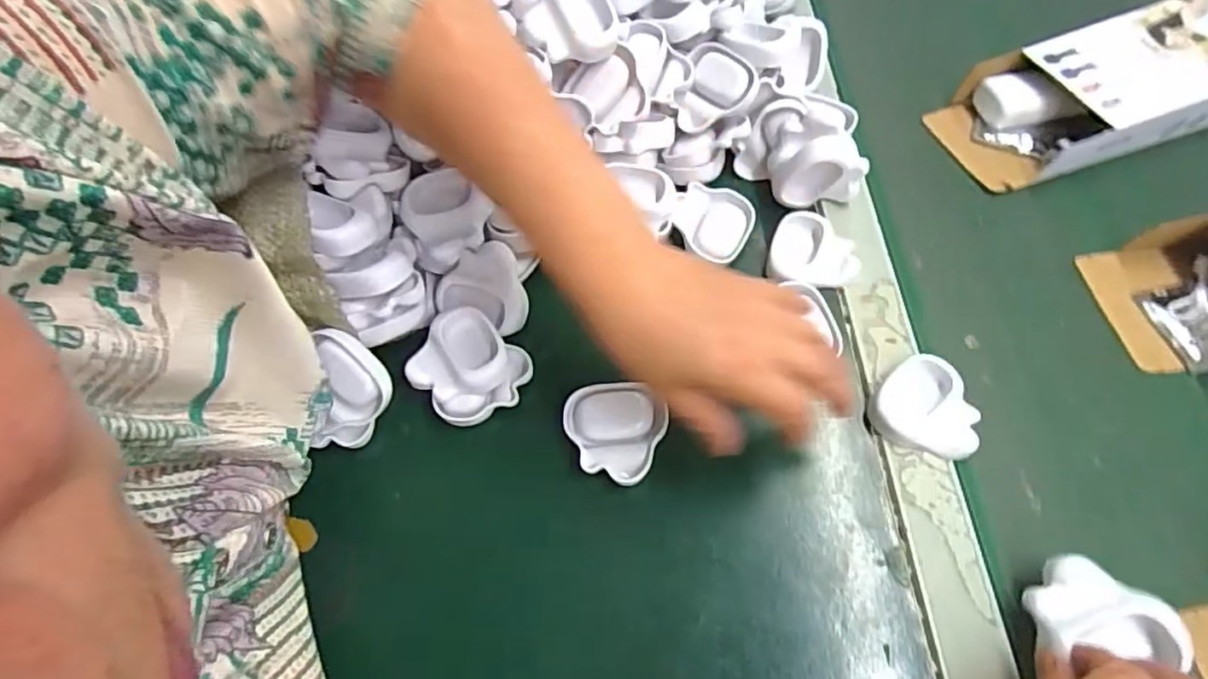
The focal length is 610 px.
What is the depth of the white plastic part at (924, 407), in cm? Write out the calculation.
Opposite edges: (867, 412), (980, 413)
Real span ≈ 7.0 cm
Span in the image = √((980 − 867)² + (413 − 412)²) = 113 px
Depth = focal length × real span / span in the image = 610 × 7.0 / 113 = 37.8 cm
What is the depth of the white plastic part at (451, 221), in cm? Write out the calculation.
Opposite edges: (419, 263), (492, 204)
Real span ≈ 6.4 cm
Span in the image = √((492 − 419)² + (263 − 204)²) = 94 px
Depth = focal length × real span / span in the image = 610 × 6.4 / 94 = 41.5 cm
